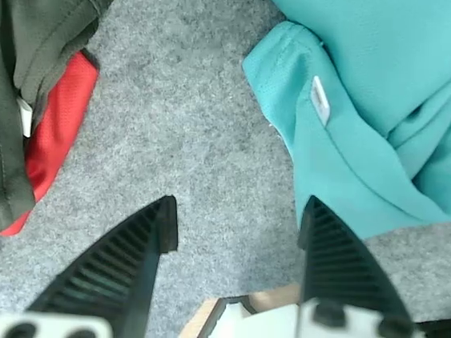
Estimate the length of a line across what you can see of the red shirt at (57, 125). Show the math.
Actual span: about 1.7 cm
Edge pixels: (41, 119), (76, 134)
Apparent span = sqrt((76 - 41)^2 + (134 - 119)^2) = 38 px
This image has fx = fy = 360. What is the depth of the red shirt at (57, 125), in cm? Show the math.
Distance = focal length * actual span / apparent span = 360 * 1.7 / 38 = 16.1 cm
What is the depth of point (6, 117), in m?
0.128
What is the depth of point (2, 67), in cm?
12.4
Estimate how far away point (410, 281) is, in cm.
24.3
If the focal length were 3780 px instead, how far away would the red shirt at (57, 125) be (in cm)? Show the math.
Distance = focal length * actual span / apparent span = 3780 * 1.7 / 38 = 169.1 cm
